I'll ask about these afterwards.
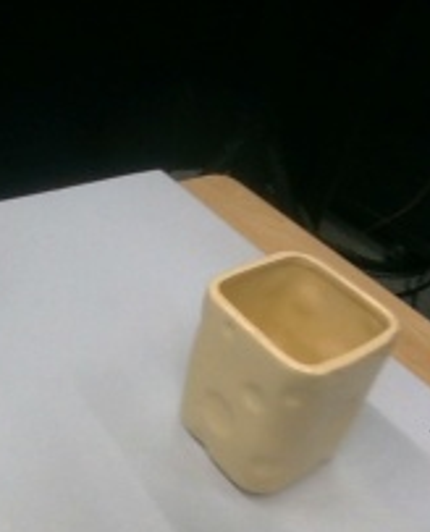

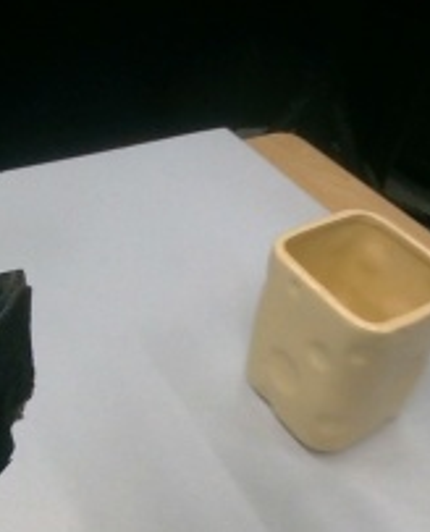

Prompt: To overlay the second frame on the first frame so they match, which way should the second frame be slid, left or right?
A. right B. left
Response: B

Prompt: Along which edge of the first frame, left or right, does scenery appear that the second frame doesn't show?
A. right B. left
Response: A

